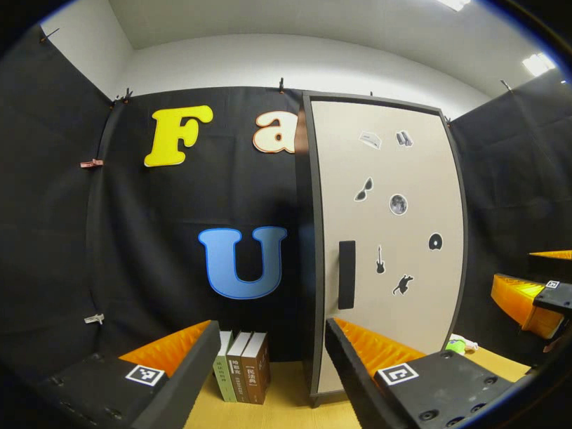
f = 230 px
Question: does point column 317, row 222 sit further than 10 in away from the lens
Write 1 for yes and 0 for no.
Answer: 1

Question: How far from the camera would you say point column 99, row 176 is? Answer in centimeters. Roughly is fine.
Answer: 63 cm

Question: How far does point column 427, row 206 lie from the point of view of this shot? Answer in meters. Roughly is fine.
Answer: 0.41 m

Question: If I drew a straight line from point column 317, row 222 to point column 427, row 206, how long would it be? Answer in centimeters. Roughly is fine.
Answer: 25 cm

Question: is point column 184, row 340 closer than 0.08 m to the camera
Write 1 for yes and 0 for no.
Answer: 0

